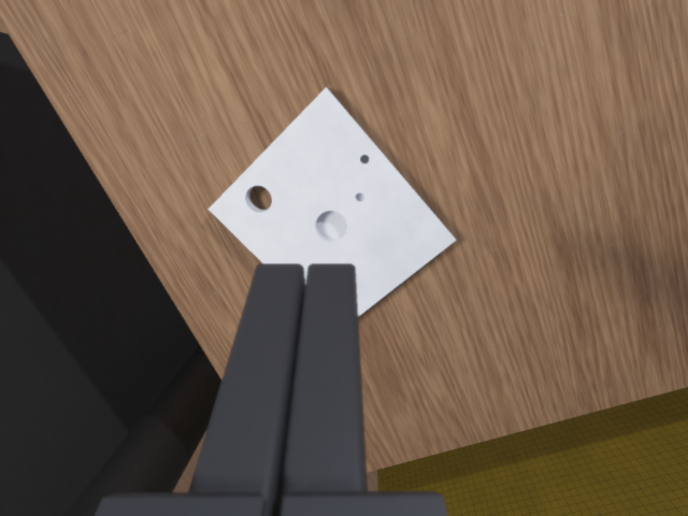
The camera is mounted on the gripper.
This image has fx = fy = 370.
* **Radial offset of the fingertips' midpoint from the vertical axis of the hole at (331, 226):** 2.2 cm
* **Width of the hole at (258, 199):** 1.9 cm
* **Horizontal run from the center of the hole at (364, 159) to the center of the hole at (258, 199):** 7.9 cm
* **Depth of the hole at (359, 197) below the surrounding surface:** 0.4 cm
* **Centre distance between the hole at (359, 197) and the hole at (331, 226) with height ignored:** 2.9 cm
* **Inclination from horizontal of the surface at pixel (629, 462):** 90 degrees
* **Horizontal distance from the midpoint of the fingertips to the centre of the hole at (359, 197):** 1.2 cm
